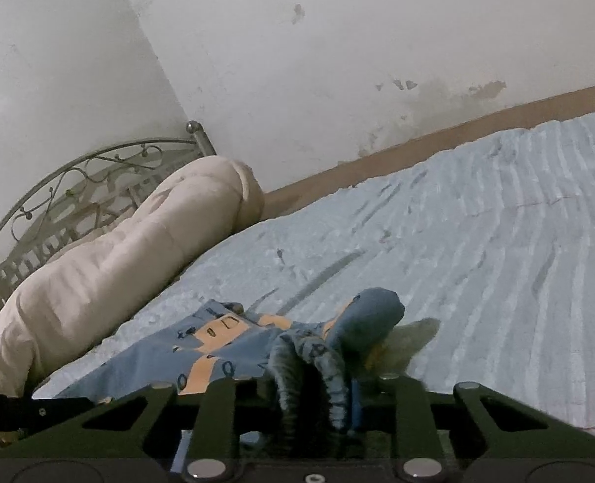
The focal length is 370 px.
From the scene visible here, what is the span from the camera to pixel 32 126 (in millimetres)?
1399

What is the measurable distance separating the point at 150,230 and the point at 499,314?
0.766m

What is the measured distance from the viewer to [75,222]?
150.4 centimetres

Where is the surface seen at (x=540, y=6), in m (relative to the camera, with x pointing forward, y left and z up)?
(0.828, -0.774, 0.805)

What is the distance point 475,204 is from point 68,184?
5.726 ft

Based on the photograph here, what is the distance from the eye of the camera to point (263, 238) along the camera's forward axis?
651 mm

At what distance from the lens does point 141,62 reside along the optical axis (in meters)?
1.875

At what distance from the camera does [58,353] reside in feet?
1.833

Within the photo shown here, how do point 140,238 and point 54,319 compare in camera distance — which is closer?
point 54,319

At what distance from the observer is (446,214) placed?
1.053ft

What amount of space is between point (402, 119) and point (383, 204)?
103.5 centimetres

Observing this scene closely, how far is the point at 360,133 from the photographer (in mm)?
1513

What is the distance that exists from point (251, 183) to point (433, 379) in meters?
1.022

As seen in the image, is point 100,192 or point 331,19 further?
point 100,192

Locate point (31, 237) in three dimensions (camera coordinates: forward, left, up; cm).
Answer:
(133.0, 118.8, 4.8)

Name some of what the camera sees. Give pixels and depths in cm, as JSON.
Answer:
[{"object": "rolled cream quilt", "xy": [114, 274], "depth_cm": 67.8}, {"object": "scrolled metal headboard", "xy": [80, 181], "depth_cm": 154.3}]

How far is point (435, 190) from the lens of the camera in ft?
1.260

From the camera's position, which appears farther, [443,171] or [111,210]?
[111,210]
